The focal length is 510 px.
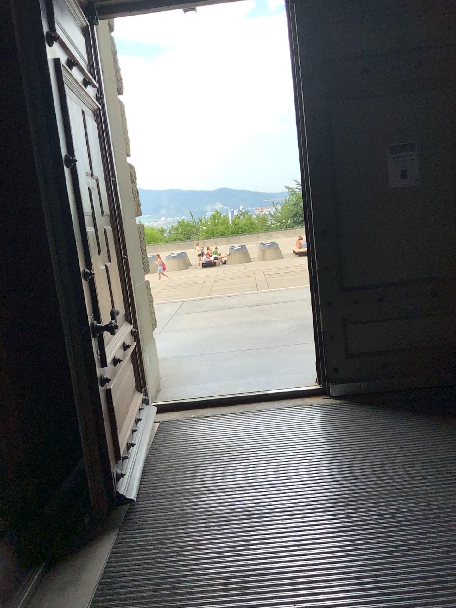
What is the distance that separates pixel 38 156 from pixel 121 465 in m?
1.59

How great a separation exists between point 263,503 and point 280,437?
2.46ft

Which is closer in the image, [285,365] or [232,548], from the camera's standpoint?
[232,548]

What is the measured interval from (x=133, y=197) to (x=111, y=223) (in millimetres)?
758

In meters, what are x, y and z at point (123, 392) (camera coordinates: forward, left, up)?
(3.12, 0.65, -0.55)

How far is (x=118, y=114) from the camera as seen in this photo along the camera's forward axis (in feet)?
13.1

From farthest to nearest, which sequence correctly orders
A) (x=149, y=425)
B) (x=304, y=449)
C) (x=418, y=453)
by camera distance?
(x=149, y=425)
(x=304, y=449)
(x=418, y=453)

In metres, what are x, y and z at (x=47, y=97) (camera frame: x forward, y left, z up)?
(2.19, 0.78, 0.88)

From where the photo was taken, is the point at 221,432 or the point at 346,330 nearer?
the point at 221,432

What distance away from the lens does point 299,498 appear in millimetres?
2506

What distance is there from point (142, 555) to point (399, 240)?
104 inches

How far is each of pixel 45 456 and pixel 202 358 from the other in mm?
2233

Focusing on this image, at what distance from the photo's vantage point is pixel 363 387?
3.78 metres

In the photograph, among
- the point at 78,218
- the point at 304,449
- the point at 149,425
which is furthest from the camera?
the point at 149,425

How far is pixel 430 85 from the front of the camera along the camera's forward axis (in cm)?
344

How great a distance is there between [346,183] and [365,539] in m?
2.34

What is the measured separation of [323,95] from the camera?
11.4 feet

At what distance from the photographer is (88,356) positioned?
2365 mm

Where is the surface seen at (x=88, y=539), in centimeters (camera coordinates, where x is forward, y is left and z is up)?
(237, 66, -111)

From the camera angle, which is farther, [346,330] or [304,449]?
[346,330]

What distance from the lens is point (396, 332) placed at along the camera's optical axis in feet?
12.3

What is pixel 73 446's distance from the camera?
319 centimetres

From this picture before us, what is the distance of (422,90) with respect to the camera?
3443 mm
